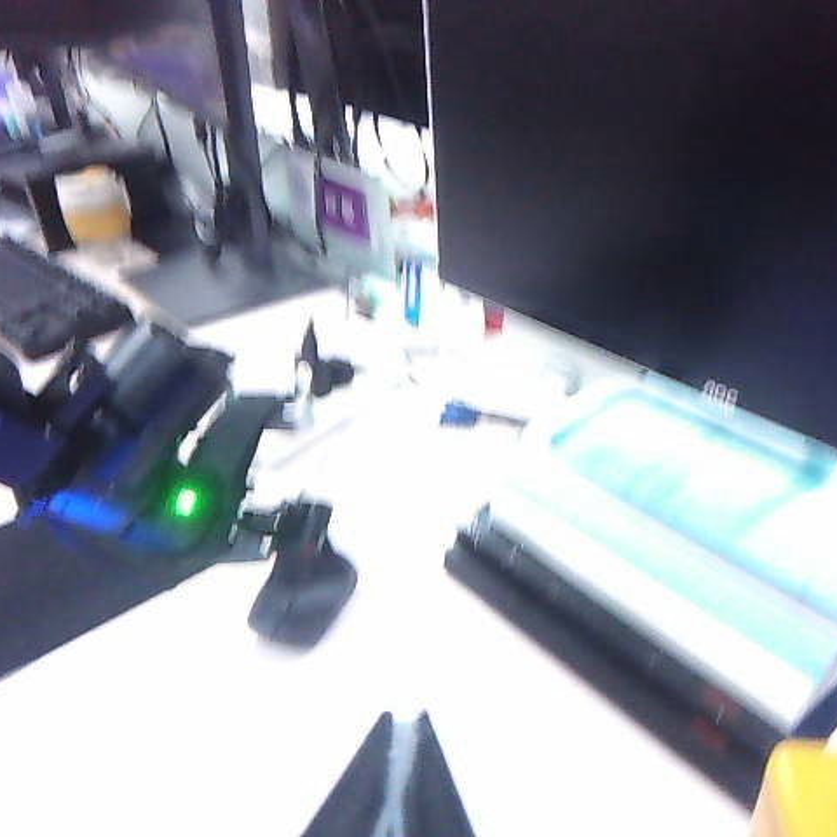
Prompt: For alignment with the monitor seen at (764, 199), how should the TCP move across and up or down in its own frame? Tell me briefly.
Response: Move the gripper 151 millimetres right and 39 millimetres down.

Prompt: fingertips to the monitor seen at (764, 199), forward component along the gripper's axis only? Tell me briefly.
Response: Roughly 354 millimetres.

